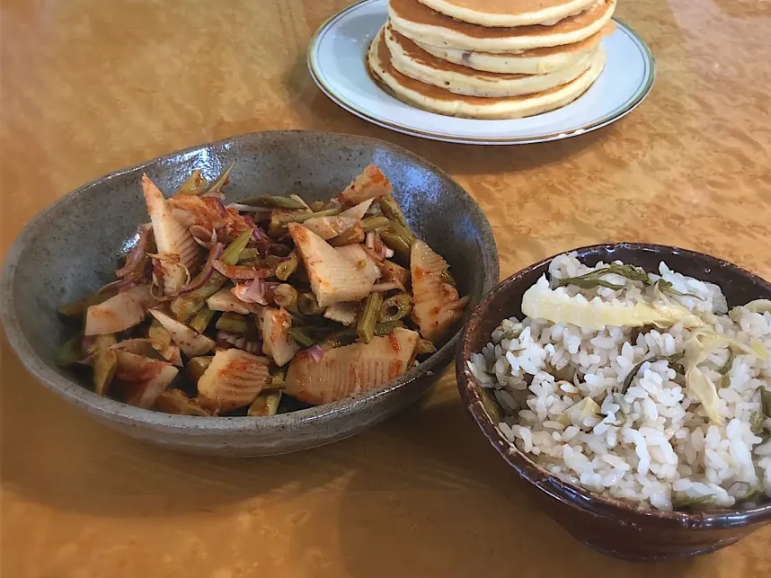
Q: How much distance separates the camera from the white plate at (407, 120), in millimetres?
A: Approximately 567 mm.
